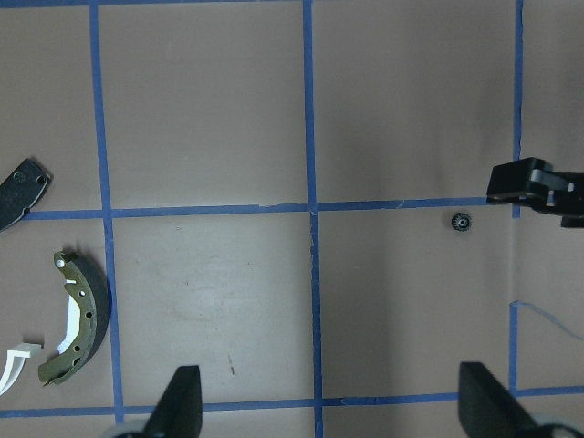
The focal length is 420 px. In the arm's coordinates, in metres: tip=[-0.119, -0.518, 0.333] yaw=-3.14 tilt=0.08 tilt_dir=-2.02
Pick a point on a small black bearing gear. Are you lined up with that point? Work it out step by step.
Small black bearing gear: at (461, 221)
Spot straight below the gripper: (297, 257)
Error right in the image: about 0.193 m
Error up in the image: about 0.041 m
Image right, in the arm's axes = (cos(yaw), sin(yaw)) = (cos(-3.14), sin(-3.14)) = (-1.000, -0.002)
Image up, in the arm's axes = (-sin(yaw), cos(yaw)) = (0.002, -1.000)
Move = error right * image right + error up * image up = 0.193 * (-1.000, -0.002) + 0.041 * (0.002, -1.000) = (-0.193, -0.041) m
Goal = tip + move = (-0.119, -0.518) + (-0.193, -0.041) = (-0.312, -0.559) m
Distance to move = sqrt((-0.193)^2 + (-0.041)^2) = 0.197 m
Lined up (within 0.02 m)? 0.197 >= 0.02, so no
